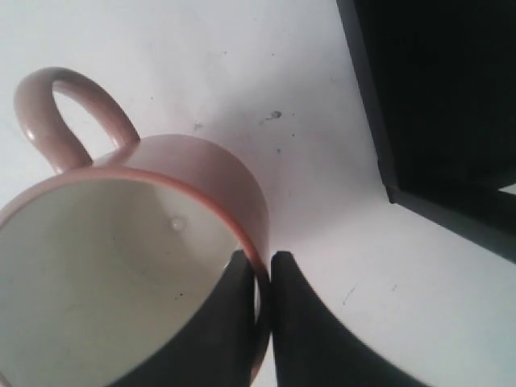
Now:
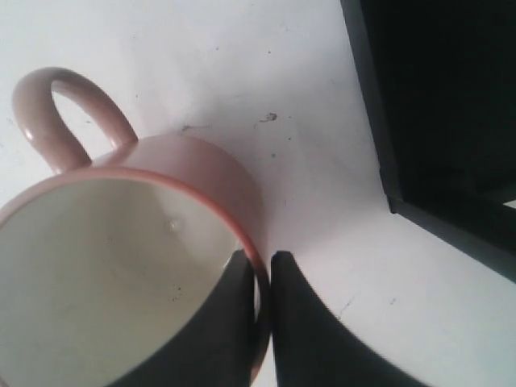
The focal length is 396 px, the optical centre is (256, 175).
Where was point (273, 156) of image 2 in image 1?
[278, 150]
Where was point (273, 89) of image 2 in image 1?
[277, 89]
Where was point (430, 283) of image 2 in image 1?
[429, 269]
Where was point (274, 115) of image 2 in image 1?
[279, 113]
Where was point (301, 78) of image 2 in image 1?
[302, 78]
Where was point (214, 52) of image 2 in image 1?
[221, 55]
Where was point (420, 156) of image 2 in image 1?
[415, 147]
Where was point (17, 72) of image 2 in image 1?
hidden
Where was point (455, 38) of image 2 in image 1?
[446, 36]
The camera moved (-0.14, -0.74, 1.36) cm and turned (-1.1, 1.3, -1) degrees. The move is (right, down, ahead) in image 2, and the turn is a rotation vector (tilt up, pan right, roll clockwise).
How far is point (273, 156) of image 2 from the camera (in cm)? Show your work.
In image 1: (278, 150)
Lens distortion: small
Without the rotation = (278, 150) rotated by (1.1, -1.3, 1) degrees = (270, 143)
Disparity in y = 143 - 156 = -13 px
Pixels from centre = 143 - 175 = -32 px
Depth = (focal length * move down - pixels from centre * move ahead) / disparity = (396 * (-0.74) - (-32) * 1.36) / (-13) = (-293.04 - (-43.52)) / (-13) = -249.52 / (-13) = 19.2 cm
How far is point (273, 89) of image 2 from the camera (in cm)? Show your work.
In image 1: (277, 89)
Lens distortion: small
Without the rotation = (277, 89) rotated by (1.1, -1.3, 1) degrees = (270, 81)
Disparity in y = 81 - 89 = -8 px, too small to triangulate
Depth by eye ~ 19.5 cm
